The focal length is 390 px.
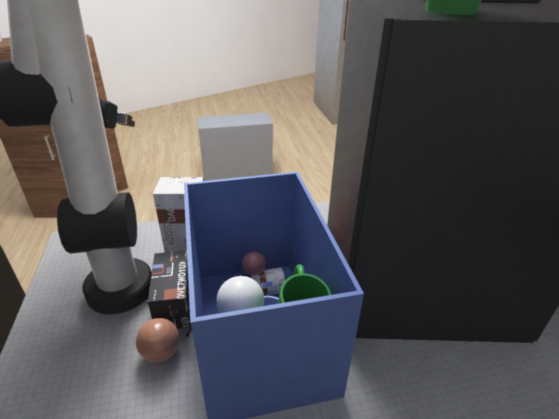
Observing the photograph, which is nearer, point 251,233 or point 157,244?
point 251,233

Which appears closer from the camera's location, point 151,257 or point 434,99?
point 434,99

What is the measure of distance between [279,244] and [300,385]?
29.6 cm

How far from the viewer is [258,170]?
2.71 metres

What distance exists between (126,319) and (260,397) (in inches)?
11.92

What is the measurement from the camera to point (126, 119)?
0.77 meters

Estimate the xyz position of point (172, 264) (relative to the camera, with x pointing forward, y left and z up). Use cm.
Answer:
(71.2, 19.4, -9.9)

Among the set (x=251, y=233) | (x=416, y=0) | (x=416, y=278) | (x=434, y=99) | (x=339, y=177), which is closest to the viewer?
(x=434, y=99)

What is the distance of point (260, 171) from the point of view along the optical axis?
2716 mm

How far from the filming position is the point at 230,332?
1.470ft

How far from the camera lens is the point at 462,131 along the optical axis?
0.46m

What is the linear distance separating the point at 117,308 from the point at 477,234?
0.60 meters

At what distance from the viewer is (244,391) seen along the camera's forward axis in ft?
1.71

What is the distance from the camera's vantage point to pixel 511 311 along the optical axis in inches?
24.72

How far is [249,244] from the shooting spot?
0.76 meters

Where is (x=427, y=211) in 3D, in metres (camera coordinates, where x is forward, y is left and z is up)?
(0.523, -0.197, -0.003)

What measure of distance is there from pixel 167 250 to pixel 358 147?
1.578 feet
